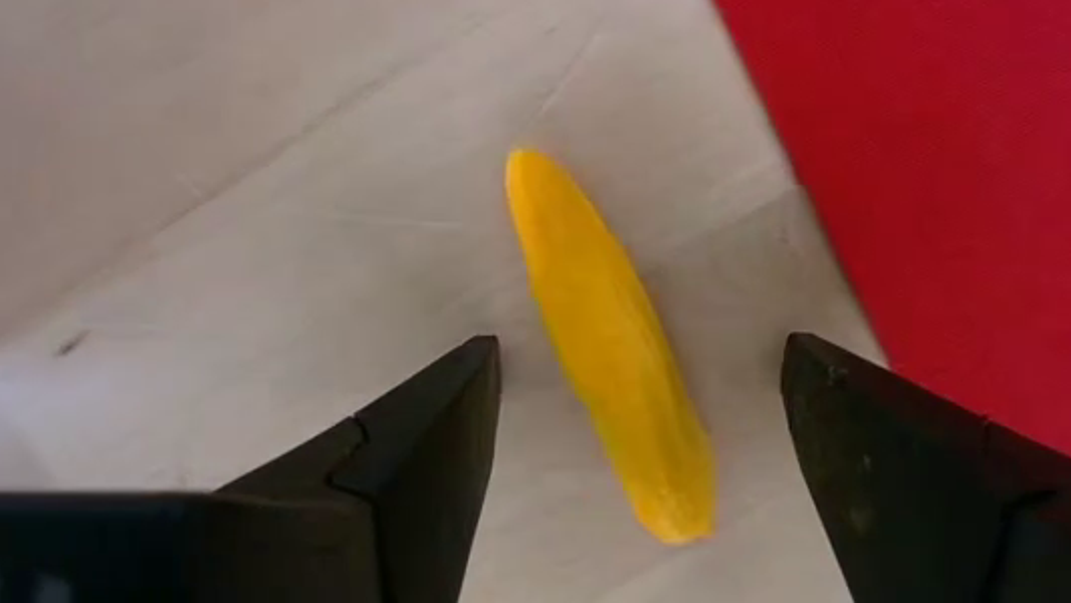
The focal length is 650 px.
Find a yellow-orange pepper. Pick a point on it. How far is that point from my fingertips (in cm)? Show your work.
Where the fingertips would meet: pixel (625, 362), depth ~ 11.0 cm
Yellow-orange pepper: pixel (603, 340), depth ~ 9.8 cm
Forward = object depth - fingertip depth = 9.8 - 11.0 = -1.2 cm
Right of the fingertips ~ -0.4 cm
Down from the fingertips ~ -0.5 cm
Distance = sqrt(forward**2 + right**2 + down**2) = sqrt((-1.2)**2 + (-0.4)**2 + (-0.5)**2) = 1.4 cm
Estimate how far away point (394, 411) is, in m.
0.078
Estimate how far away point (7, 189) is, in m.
0.098
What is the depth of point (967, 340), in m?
0.105
